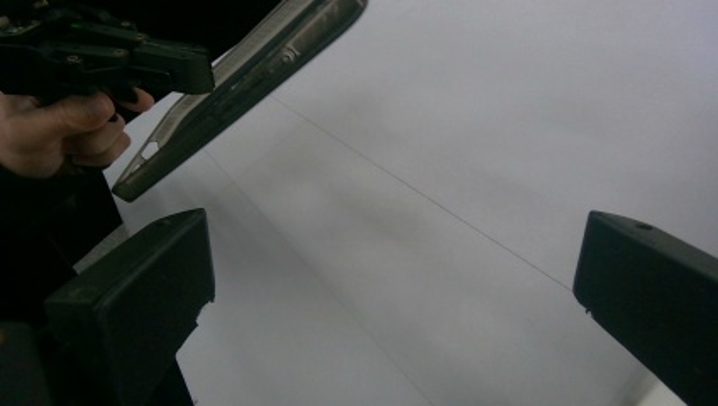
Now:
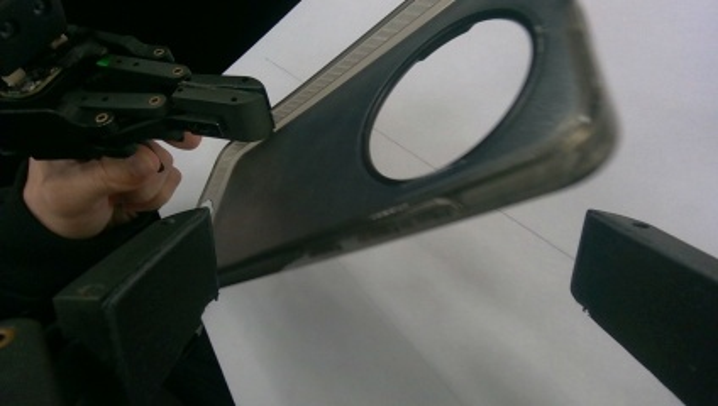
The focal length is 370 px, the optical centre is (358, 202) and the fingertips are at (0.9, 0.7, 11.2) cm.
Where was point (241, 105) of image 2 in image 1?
[188, 61]
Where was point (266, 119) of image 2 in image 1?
[208, 76]
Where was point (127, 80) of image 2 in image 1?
[96, 39]
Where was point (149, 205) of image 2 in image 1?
[99, 159]
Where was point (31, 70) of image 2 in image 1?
[14, 19]
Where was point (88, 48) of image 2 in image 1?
[66, 12]
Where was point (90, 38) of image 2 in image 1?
[68, 6]
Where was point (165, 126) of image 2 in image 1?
[124, 74]
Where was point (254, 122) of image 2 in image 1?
[198, 77]
